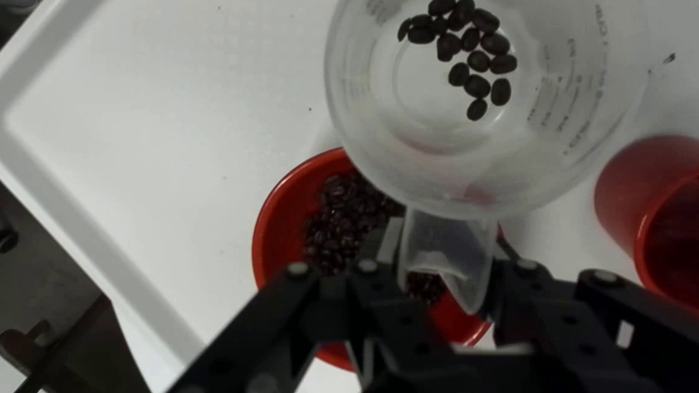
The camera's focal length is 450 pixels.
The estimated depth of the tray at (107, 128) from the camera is 36.2 centimeters.
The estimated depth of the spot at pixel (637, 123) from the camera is 29.5 centimeters.
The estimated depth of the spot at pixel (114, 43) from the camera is 33.9 centimeters.
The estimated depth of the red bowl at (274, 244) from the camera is 30.9 centimeters.
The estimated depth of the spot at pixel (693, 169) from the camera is 21.5 centimeters.
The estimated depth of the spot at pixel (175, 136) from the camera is 35.4 centimeters.
